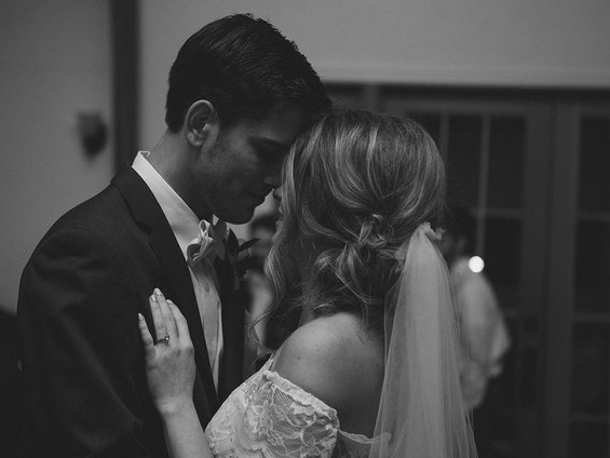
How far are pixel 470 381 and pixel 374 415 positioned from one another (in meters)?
2.95

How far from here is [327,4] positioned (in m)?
4.96

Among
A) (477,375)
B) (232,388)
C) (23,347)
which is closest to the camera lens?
(23,347)

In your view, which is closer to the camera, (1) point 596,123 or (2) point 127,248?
(2) point 127,248

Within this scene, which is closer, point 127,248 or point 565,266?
point 127,248

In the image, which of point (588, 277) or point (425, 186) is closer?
point (425, 186)

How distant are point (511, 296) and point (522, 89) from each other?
1161 mm

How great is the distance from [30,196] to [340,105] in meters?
3.92

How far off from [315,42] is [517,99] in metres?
1.18

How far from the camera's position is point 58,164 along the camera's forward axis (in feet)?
17.4

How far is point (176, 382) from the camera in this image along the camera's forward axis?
160cm

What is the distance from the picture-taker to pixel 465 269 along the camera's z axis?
4.58 meters

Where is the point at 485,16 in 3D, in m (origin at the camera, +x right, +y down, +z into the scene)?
(0.99, -1.17, 4.86)

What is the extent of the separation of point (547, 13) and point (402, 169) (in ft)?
11.6

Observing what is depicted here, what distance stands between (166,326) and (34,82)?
13.4 feet

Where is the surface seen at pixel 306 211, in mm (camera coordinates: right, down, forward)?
(2, -34, 1691)

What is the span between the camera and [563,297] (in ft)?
16.1

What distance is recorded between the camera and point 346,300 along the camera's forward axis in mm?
1656

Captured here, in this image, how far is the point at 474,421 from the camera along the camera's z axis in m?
4.50

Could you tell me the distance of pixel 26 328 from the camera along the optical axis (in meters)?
1.53

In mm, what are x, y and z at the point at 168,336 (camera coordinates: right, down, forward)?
(-250, 197, 1604)

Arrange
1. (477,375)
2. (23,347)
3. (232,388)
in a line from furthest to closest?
(477,375) → (232,388) → (23,347)

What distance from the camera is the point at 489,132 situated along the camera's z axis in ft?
16.4
